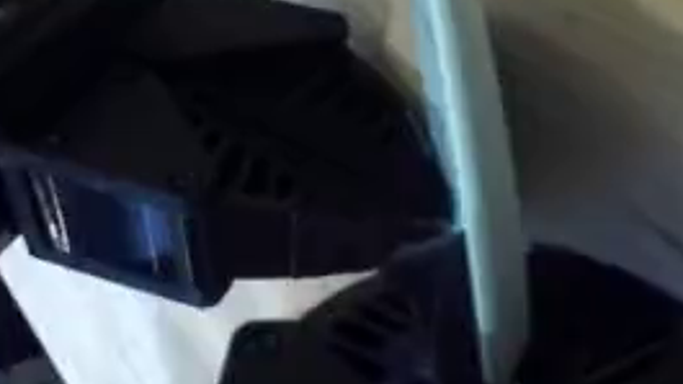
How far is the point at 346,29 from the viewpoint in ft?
0.877

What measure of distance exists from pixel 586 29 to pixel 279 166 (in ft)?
0.264

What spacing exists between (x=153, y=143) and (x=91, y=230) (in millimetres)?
27

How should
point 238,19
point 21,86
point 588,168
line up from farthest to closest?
point 238,19, point 21,86, point 588,168

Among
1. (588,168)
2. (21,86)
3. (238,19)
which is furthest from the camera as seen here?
(238,19)

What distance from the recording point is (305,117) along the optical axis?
246mm

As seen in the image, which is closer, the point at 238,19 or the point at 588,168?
the point at 588,168

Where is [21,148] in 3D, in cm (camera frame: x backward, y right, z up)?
(-22.8, -7.1, 1.0)

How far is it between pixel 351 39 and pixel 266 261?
3.27 inches

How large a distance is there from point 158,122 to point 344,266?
5.6cm

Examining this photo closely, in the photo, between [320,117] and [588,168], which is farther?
[320,117]

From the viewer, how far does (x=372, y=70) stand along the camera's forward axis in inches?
10.46

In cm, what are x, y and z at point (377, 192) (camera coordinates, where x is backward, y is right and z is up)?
(-23.6, 0.9, 0.0)

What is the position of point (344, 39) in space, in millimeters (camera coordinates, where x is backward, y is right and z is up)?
(-268, 1, 43)

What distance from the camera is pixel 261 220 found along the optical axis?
0.736 ft

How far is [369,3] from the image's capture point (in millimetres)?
270

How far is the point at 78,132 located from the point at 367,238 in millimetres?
71

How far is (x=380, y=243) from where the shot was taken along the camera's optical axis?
234 mm

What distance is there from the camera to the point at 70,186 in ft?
0.751

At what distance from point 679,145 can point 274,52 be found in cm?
11.7

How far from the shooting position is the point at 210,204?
8.59 inches

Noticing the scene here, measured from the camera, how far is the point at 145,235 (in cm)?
22.9
